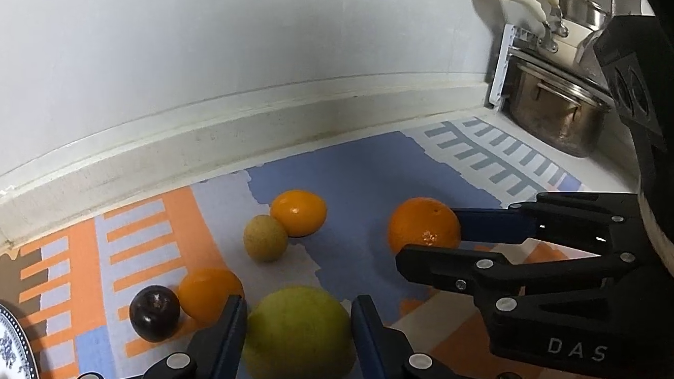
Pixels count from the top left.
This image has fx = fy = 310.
- Sorting the dark plum and the tan round fruit at <265, 238> by pixel row counted from the top, largest first, which ends up first in the list: the dark plum or the tan round fruit at <265, 238>?
= the dark plum
- Switching sharp focus from the big yellow-green fruit at <298, 339> to the yellow-orange citrus, should the focus distance move farther or nearer?
= farther
- Name the side of the yellow-orange citrus where the dark plum is, right or left.
= left
- If a sheet slid horizontally across the camera's lens and covered the dark plum before the yellow-orange citrus, which side did it come in from, right or left?
= left
- In a top-to-bottom list of what's in the photo, would the yellow-orange citrus be placed after the big yellow-green fruit at <298, 339>?
= no
- Taking the top-left corner as the origin, which would have the minimum y pixel coordinate, the tan round fruit at <265, 238> or the dark plum?
= the tan round fruit
